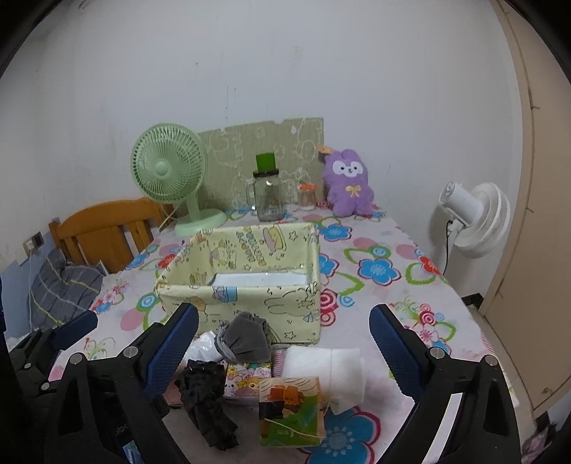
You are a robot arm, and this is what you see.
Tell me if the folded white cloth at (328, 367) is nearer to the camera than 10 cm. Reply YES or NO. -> NO
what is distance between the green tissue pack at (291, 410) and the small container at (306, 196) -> 56.6 cm
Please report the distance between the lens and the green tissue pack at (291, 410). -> 14.9 cm
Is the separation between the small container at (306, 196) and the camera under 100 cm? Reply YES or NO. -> YES
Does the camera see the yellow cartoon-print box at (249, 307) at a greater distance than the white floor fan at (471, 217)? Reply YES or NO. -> NO
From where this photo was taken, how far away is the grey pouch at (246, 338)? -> 20.1 cm
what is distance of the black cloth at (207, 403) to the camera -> 15.3 cm
